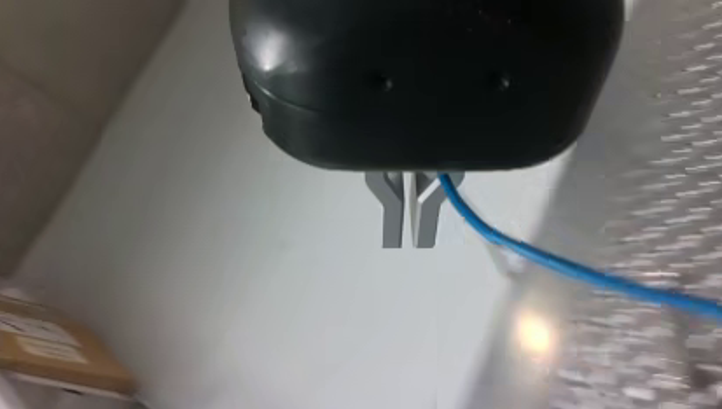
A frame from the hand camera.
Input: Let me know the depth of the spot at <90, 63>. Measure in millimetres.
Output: About 2167 millimetres.
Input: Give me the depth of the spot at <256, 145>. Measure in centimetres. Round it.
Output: About 169 centimetres.
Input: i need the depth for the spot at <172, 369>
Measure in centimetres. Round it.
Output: About 145 centimetres.
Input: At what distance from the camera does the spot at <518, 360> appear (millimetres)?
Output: About 346 millimetres.
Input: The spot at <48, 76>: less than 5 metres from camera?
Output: Yes.
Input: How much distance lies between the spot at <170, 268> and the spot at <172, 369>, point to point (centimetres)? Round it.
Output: About 33 centimetres.
